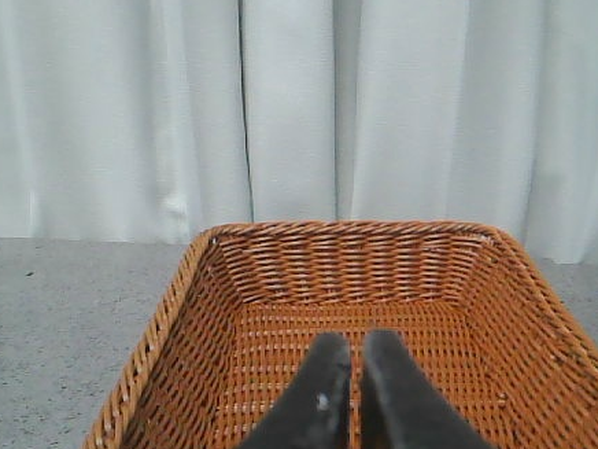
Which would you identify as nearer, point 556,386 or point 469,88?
point 556,386

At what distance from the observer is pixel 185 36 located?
593mm

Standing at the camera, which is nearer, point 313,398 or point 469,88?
point 313,398

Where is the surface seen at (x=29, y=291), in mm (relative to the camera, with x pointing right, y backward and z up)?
(-219, -579, -55)

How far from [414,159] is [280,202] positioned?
13.4 cm

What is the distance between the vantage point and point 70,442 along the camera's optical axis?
392mm

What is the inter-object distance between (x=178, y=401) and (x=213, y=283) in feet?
0.446

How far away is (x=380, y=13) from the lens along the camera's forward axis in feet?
1.907

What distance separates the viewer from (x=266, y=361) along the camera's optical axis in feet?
1.460

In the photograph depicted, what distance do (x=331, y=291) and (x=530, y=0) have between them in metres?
0.304

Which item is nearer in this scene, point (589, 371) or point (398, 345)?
point (398, 345)

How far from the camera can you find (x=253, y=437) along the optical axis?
7.7cm

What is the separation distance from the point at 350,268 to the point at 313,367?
1.427ft

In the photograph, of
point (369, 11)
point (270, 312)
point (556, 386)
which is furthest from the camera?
point (369, 11)

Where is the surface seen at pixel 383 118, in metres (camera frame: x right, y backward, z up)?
(0.077, -0.611, 0.096)

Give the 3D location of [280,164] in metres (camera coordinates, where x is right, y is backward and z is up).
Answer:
(-0.017, -0.632, 0.056)

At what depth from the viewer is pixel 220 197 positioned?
651 mm

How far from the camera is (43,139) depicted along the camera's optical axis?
65.9cm

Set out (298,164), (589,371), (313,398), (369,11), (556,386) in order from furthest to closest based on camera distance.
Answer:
(298,164)
(369,11)
(556,386)
(589,371)
(313,398)

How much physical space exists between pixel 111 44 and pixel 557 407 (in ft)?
1.569

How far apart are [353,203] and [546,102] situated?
0.670 feet

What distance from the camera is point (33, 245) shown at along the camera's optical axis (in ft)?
2.223

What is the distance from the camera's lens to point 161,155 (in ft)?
2.154
